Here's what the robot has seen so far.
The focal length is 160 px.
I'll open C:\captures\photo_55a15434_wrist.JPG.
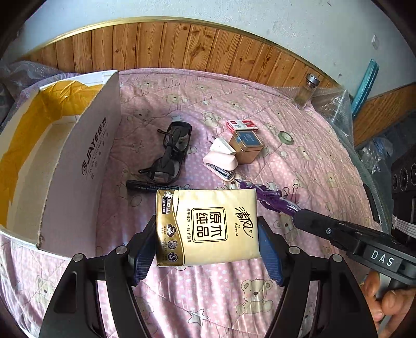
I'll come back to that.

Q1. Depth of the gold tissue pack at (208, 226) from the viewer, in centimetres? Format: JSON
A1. {"value_cm": 9.9}

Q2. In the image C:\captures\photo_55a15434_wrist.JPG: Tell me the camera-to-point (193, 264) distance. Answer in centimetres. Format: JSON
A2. {"value_cm": 9.0}

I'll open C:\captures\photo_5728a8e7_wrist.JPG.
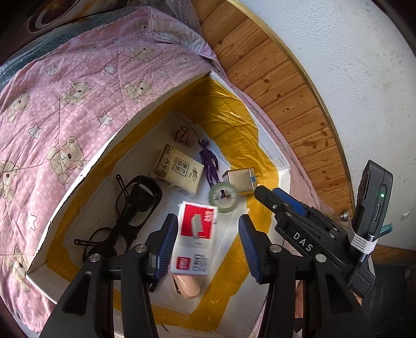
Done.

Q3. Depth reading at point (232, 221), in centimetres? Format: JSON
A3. {"value_cm": 30.3}

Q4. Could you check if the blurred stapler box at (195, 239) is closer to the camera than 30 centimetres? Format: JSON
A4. {"value": true}

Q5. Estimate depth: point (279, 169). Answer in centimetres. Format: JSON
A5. {"value_cm": 28.5}

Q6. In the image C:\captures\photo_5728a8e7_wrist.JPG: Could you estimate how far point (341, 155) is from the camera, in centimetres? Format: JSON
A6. {"value_cm": 48.9}

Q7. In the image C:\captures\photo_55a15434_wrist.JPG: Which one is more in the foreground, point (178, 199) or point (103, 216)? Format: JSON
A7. {"value": "point (178, 199)"}

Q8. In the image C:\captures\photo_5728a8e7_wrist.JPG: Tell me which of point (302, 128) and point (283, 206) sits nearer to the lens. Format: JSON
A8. {"value": "point (283, 206)"}

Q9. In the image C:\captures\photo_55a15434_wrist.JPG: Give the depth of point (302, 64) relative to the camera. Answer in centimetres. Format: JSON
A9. {"value_cm": 49.5}

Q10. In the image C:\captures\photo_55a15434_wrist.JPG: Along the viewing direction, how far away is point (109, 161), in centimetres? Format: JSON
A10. {"value_cm": 24.4}

